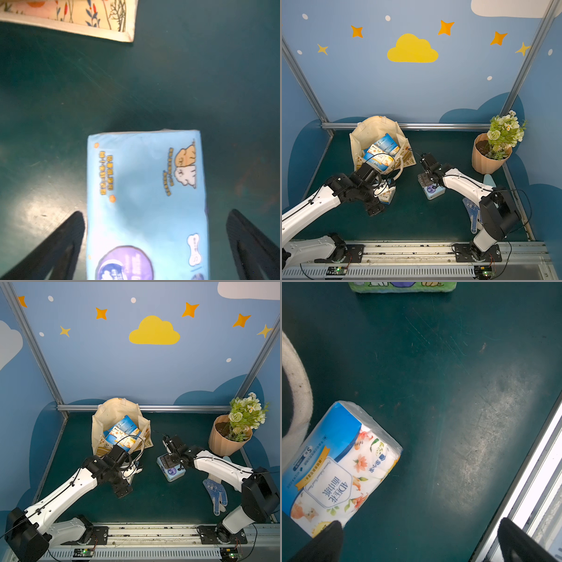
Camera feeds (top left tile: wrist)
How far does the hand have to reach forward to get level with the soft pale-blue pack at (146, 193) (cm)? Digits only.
2.4

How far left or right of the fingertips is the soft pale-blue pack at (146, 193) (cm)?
0.4 left

